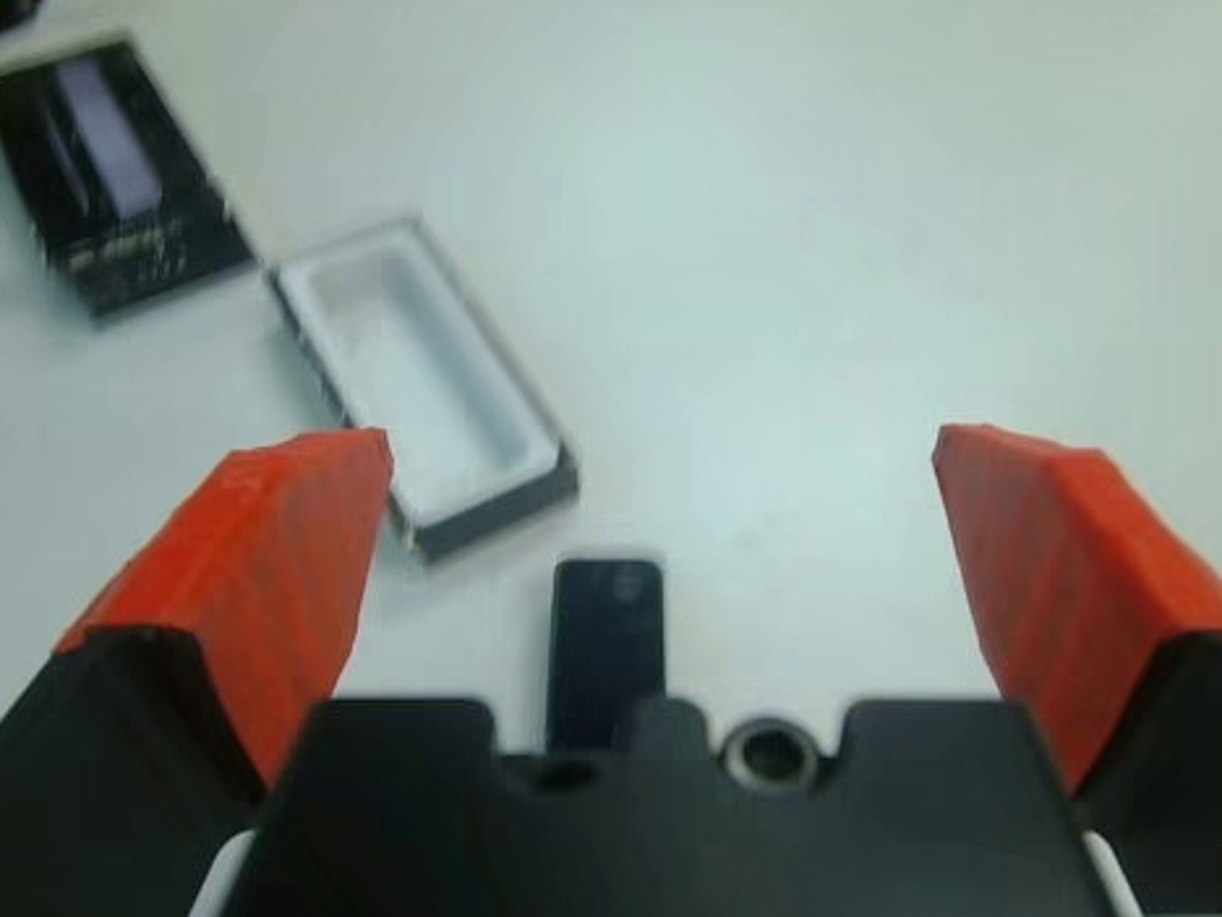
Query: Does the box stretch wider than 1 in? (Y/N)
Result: Y
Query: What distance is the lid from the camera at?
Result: 9.3 in
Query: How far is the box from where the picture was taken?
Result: 9.1 in
